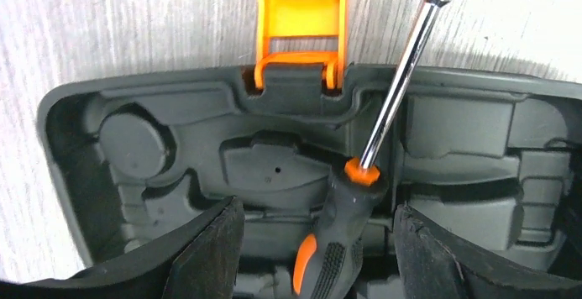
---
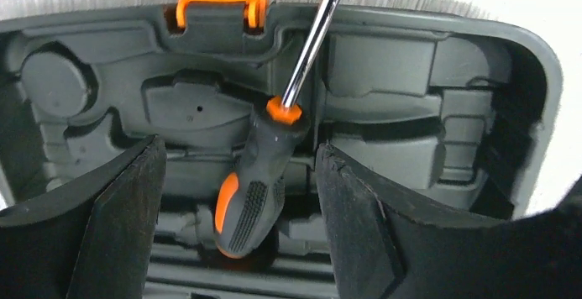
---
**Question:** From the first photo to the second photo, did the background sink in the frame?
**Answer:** No

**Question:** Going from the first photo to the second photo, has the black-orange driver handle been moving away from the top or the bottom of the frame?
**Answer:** The bottom

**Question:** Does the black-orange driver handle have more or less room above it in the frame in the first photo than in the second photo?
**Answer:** More

